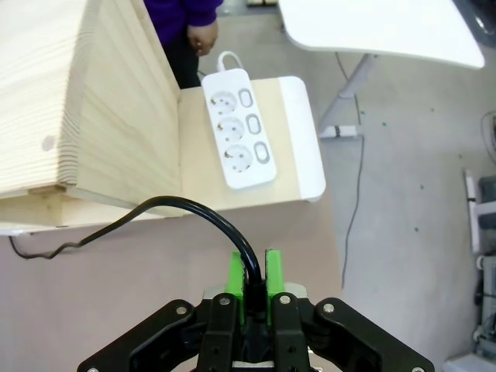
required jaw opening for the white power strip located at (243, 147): 6.8 cm
